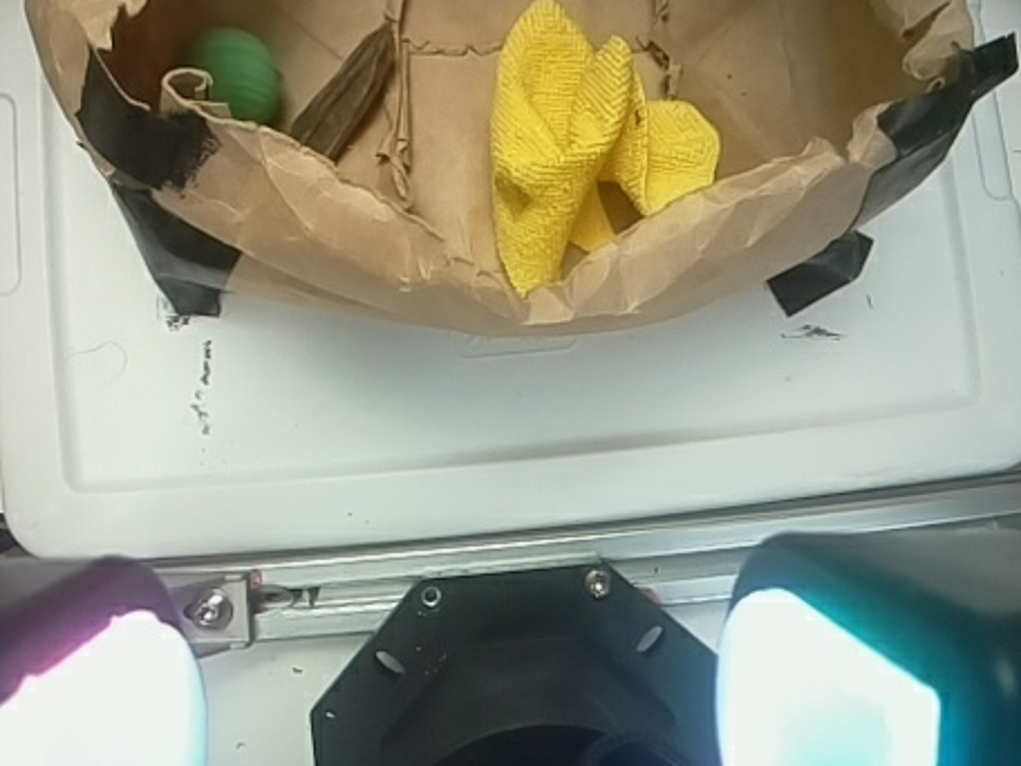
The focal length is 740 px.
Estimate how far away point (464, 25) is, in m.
0.29
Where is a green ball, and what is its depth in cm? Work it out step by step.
Location: (238, 63)
Opposite edges: (210, 30), (272, 120)
Size in the image = √((272 - 210)² + (120 - 30)²) = 109 px
Real size ≈ 3.8 cm
Distance from the camera = focal length · real size / size in the image = 740 · 3.8 / 109 = 25.8 cm
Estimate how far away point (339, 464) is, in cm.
27.9
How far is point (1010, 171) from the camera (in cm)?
28.2
